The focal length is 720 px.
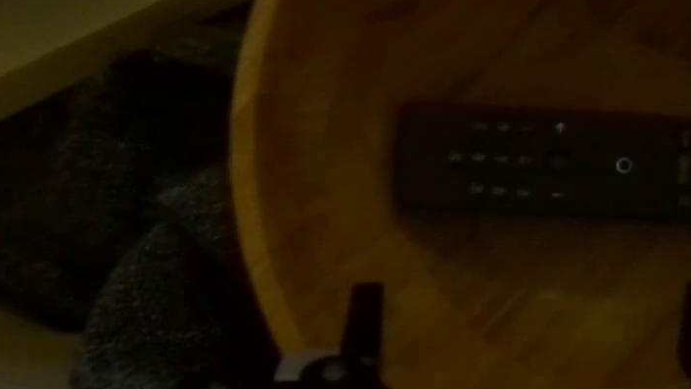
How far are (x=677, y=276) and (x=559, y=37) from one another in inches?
4.74

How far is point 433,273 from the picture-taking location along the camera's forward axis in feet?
0.995

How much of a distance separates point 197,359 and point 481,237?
0.430 feet

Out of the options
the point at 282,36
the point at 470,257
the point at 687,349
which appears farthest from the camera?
the point at 470,257

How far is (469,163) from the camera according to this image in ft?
0.994

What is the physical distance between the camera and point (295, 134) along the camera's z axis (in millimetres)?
241

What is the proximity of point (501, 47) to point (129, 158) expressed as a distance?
165 mm

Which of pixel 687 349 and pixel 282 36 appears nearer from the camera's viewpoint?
pixel 687 349

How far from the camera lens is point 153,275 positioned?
28.0 centimetres

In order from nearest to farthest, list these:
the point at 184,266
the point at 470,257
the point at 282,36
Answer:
1. the point at 282,36
2. the point at 184,266
3. the point at 470,257

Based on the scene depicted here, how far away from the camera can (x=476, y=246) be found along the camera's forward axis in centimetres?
31.5

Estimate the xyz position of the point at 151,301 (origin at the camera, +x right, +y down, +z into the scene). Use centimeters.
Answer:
(-7.3, 4.1, 27.9)

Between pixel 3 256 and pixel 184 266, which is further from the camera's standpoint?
pixel 3 256

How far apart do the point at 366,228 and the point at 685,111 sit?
15.8cm

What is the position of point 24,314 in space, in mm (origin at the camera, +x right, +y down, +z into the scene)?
(-148, 56, 346)

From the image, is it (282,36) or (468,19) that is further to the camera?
(468,19)

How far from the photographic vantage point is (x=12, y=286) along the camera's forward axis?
34.4cm

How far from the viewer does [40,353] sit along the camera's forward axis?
12.33 inches

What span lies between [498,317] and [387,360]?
6.9cm

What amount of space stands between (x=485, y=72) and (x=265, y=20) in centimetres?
13.3

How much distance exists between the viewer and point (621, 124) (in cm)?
30.0

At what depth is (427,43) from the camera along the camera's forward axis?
301 mm

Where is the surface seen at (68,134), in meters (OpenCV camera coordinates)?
(-0.116, -0.025, 0.315)
